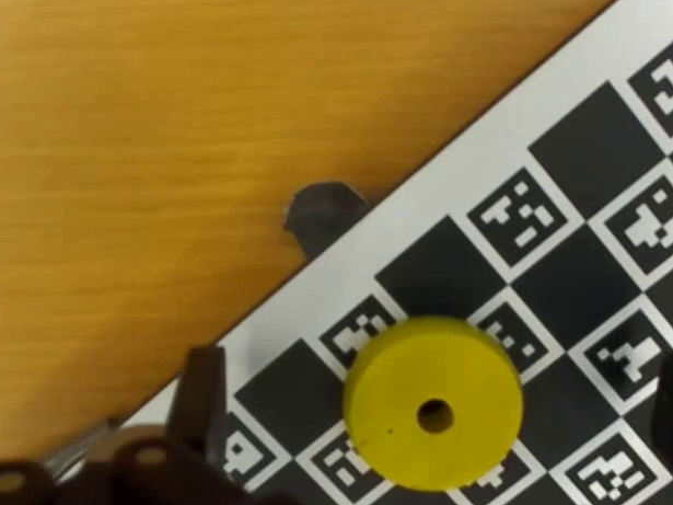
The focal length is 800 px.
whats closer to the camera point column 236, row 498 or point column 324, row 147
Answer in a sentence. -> Looking at point column 236, row 498 and point column 324, row 147, the camera sits closer to point column 236, row 498.
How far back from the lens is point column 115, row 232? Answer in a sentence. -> The range from the camera to point column 115, row 232 is 18.7 cm.
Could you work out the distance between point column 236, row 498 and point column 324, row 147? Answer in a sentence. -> The Euclidean distance from point column 236, row 498 to point column 324, row 147 measures 10.1 cm.
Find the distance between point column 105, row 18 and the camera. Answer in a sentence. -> Seen from the camera, point column 105, row 18 lies at a depth of 17.9 cm.
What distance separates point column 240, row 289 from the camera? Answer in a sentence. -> The depth of point column 240, row 289 is 19.0 cm.
